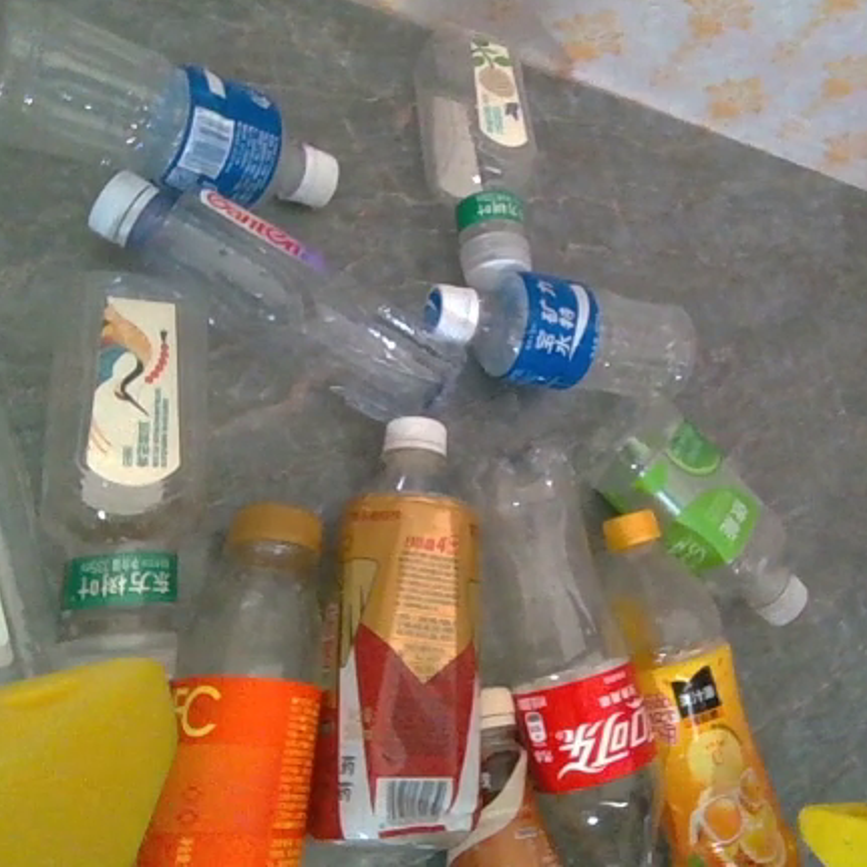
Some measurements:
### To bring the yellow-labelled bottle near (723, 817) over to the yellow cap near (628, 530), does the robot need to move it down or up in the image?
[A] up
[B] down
A

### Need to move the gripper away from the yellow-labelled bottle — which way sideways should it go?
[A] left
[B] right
A

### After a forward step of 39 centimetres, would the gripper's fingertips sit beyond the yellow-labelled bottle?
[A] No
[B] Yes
B

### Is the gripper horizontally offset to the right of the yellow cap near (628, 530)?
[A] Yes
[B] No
B

